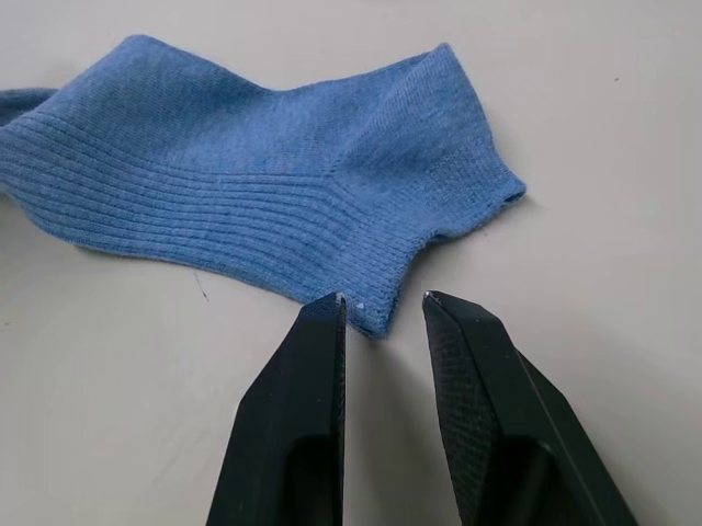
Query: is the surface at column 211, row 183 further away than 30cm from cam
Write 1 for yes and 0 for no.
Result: 0
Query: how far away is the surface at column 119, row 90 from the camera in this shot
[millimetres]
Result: about 140mm
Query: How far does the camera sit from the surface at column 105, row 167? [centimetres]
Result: about 13.8cm
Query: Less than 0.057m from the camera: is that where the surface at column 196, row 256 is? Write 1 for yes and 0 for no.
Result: 0
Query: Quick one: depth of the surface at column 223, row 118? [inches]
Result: about 5.9in
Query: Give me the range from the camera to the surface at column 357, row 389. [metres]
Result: about 0.103m
